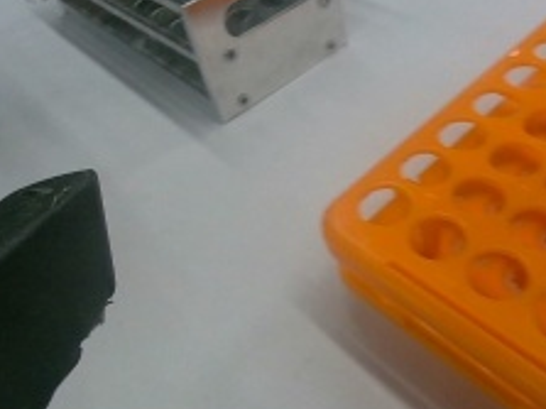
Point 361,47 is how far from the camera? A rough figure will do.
34 centimetres
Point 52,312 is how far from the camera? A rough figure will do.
7 centimetres
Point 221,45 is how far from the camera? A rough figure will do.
28 centimetres
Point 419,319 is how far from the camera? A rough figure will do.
17 centimetres
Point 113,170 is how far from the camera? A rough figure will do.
31 centimetres
